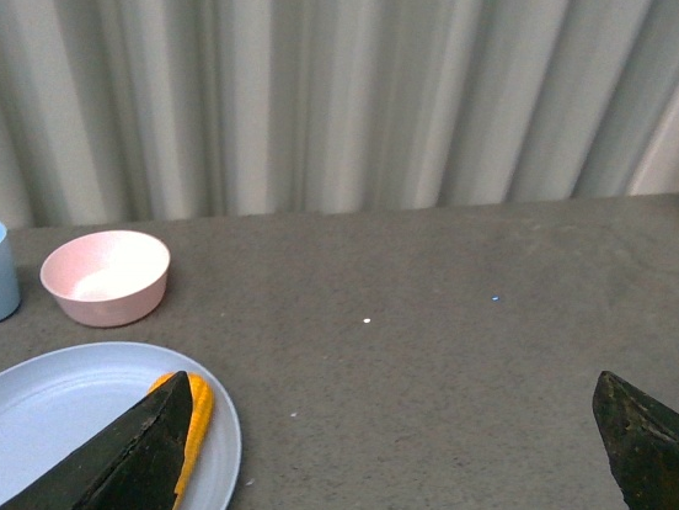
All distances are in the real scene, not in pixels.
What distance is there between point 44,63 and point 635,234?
2.641ft

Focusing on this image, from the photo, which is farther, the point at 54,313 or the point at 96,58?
the point at 96,58

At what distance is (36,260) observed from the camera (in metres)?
0.558

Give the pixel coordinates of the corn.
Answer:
[193, 423]

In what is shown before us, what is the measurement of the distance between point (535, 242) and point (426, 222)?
15.7 cm

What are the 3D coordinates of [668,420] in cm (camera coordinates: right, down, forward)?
(5.5, 2.8, 8.0)

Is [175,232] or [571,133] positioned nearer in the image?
[175,232]

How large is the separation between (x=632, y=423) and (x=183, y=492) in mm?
316

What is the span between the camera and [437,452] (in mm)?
386

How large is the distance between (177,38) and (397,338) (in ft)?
1.344

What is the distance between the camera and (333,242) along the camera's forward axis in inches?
25.43

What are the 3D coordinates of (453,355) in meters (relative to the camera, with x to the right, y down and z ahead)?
(0.113, 0.100, 0.483)

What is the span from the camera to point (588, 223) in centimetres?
75.2

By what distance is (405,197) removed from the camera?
75.0 cm

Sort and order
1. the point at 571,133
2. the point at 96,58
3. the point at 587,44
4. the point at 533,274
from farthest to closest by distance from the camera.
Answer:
the point at 571,133 > the point at 587,44 > the point at 533,274 > the point at 96,58

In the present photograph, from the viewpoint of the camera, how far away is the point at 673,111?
2.433ft

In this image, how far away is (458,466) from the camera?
0.377m

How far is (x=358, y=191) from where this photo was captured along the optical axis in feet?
2.357
